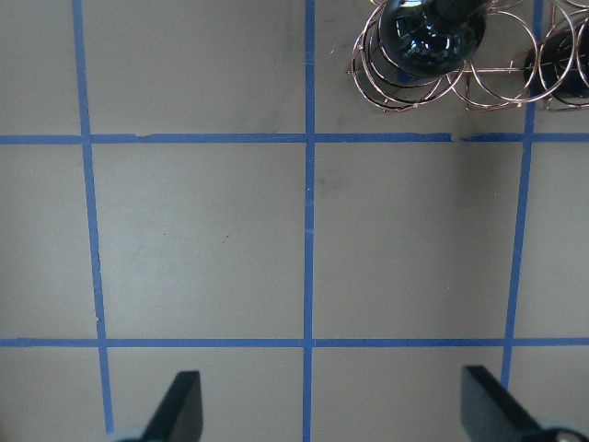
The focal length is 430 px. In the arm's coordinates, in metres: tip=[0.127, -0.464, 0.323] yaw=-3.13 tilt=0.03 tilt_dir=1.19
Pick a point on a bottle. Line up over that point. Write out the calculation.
Bottle: pixel (428, 37)
Where the gripper would land: (311, 237)
Gap right in the picture ≈ 0.074 m
Gap up in the picture ≈ 0.162 m
Picture right, in the arm's axes = (cos(yaw), sin(yaw)) = (cos(-3.13), sin(-3.13)) = (-1.000, -0.012)
Picture up, in the arm's axes = (-sin(yaw), cos(yaw)) = (0.012, -1.000)
Move = gap right × picture right + gap up × picture up = 0.074 × (-1.000, -0.012) + 0.162 × (0.012, -1.000) = (-0.072, -0.163) m
Goal = tip + move = (0.127, -0.464) + (-0.072, -0.163) = (0.055, -0.627) m
Distance to move = √((-0.072)² + (-0.163)²) = 0.178 m
Already lined up (within 0.02 m)? 0.178 ≥ 0.02, so no
